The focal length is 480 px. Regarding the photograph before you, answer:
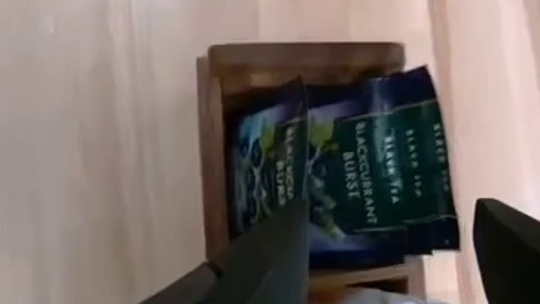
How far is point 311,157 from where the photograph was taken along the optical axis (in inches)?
6.82

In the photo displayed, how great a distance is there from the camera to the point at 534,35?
245mm

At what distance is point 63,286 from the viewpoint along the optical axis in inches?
8.23

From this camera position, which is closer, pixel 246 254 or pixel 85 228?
pixel 246 254

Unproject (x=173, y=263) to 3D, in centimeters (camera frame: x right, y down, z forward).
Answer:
(-3.9, 4.6, 21.3)

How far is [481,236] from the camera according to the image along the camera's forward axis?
97 millimetres

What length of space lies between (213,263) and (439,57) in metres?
0.20

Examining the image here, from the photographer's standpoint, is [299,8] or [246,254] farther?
[299,8]

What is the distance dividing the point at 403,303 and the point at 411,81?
0.243 ft

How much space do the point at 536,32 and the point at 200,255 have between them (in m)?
0.21

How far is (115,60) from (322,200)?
11.2 centimetres

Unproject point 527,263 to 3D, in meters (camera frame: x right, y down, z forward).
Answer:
(0.043, 0.019, 0.076)

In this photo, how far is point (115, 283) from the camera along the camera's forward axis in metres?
0.21

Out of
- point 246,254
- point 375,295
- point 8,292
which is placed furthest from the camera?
point 8,292

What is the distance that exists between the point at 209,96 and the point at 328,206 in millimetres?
57

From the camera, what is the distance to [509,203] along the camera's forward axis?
233 mm

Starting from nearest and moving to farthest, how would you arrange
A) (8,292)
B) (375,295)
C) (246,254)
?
(246,254), (375,295), (8,292)

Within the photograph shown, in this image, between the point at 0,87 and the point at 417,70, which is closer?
the point at 417,70

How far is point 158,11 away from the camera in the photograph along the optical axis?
0.736 feet

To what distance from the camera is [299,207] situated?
10.0 cm

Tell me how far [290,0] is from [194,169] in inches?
3.58

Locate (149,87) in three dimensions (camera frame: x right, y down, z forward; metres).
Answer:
(-0.051, -0.028, 0.220)

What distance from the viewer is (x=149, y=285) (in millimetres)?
212
